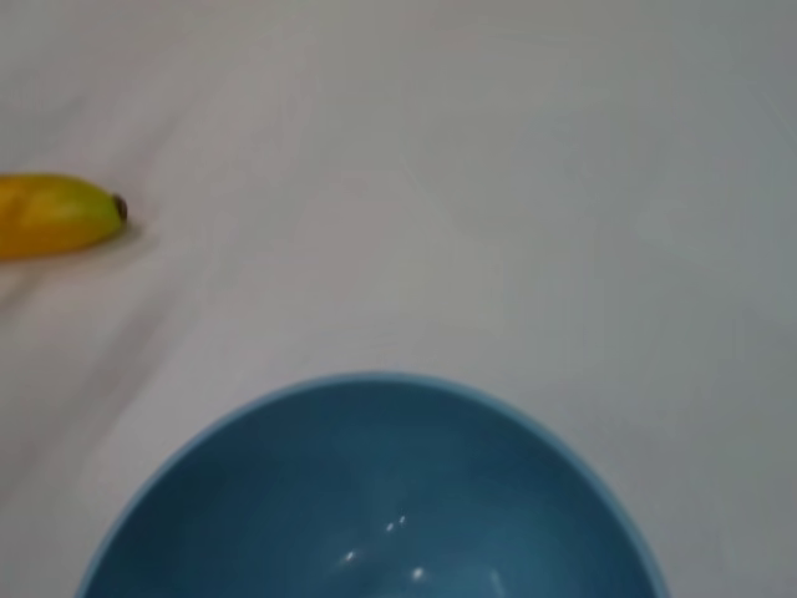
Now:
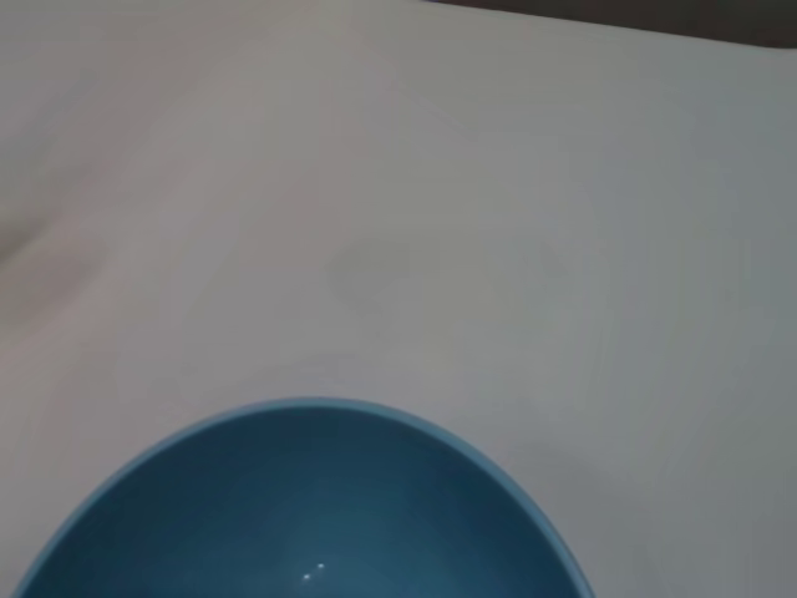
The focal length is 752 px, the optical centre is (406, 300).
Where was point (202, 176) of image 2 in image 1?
[342, 78]
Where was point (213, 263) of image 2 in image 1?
[359, 174]
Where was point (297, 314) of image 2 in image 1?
[449, 231]
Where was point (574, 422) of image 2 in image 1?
[762, 360]
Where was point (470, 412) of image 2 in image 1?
[642, 344]
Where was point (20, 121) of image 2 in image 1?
[152, 18]
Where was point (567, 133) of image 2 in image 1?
[751, 29]
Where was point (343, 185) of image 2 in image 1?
[493, 88]
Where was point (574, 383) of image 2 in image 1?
[762, 316]
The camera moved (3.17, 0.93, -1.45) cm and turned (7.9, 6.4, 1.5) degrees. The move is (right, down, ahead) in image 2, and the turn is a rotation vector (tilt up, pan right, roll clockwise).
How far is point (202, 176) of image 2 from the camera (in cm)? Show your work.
Same point in image 1: (342, 78)
Lens distortion: small
Without the rotation = (342, 78) rotated by (-7.9, -6.4, -1.5) degrees = (255, 187)
Parallax in x = 255 - 202 = 53 px
Pixels from centre = 255 - 406 = -151 px
Depth = (focal length * move right - pixels from centre * move ahead) / parallax = (752 * 3.17 - (-151) * (-1.45)) / 53 = (2383.84 - 218.95) / 53 = 2164.89 / 53 = 40.8 cm
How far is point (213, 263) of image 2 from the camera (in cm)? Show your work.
Same point in image 1: (359, 174)
Lens distortion: small
Without the rotation = (359, 174) rotated by (-7.9, -6.4, -1.5) degrees = (273, 280)
Parallax in x = 273 - 213 = 60 px
Pixels from centre = 273 - 406 = -133 px
Depth = (focal length * move right - pixels from centre * move ahead) / parallax = (752 * 3.17 - (-133) * (-1.45)) / 60 = (2383.84 - 192.85) / 60 = 2190.99 / 60 = 36.5 cm
